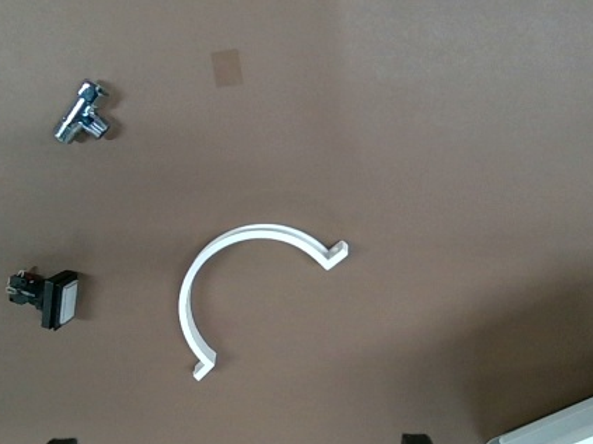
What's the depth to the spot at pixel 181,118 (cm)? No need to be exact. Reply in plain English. The depth is 49 centimetres.
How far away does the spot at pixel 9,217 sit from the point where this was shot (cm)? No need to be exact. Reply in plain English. About 50 centimetres from the camera.
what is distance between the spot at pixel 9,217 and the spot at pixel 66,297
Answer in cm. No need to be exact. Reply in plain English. That's roughly 9 centimetres.
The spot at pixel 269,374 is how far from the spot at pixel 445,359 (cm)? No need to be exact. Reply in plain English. Close to 18 centimetres.
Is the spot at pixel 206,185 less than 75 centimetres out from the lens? yes
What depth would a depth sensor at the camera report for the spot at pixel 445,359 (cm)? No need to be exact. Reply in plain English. I'd estimate 55 centimetres.
